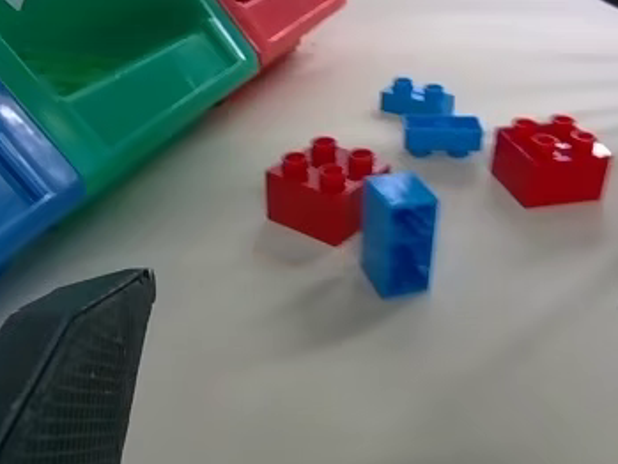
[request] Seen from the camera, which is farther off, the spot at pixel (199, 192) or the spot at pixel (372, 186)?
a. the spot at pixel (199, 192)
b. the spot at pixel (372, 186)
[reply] a
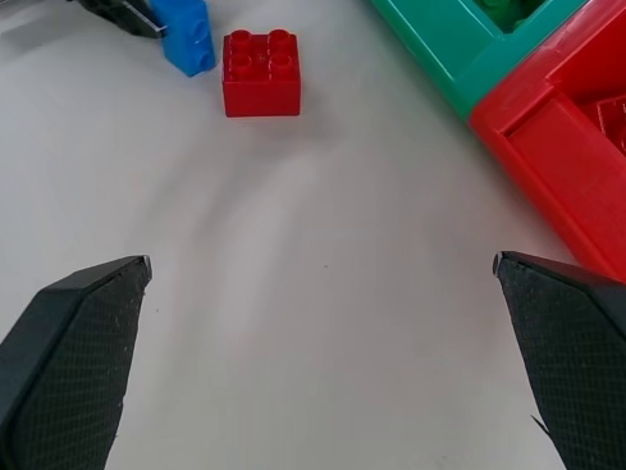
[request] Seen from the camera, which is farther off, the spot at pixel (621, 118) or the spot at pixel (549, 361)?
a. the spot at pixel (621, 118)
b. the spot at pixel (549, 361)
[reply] a
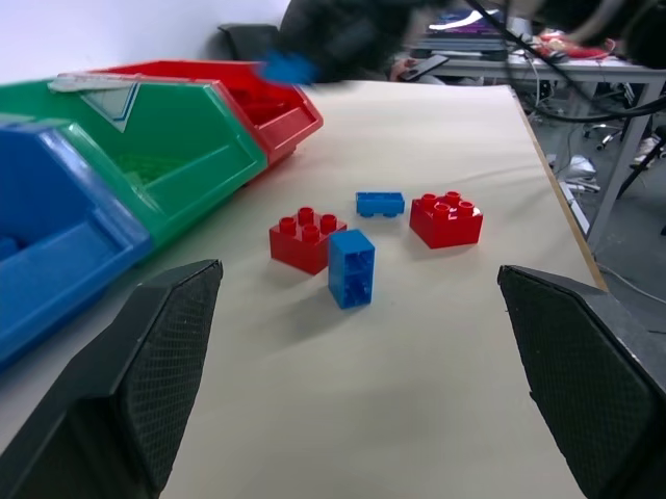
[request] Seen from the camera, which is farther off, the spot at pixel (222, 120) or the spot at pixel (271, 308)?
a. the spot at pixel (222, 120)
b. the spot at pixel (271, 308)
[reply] a
